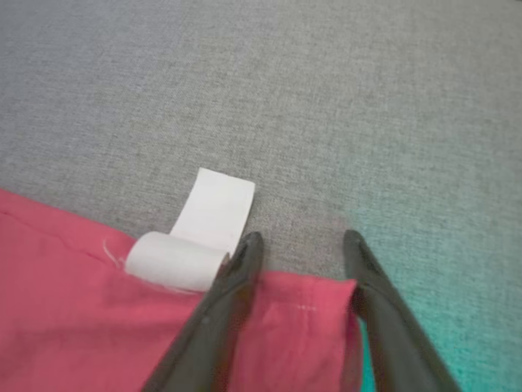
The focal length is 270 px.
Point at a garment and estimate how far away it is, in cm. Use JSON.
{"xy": [64, 327], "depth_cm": 8.8}
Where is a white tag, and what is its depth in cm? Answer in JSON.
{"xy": [178, 259], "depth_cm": 8.5}
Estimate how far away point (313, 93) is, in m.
0.122
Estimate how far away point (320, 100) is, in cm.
12.1
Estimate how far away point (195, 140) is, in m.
0.117
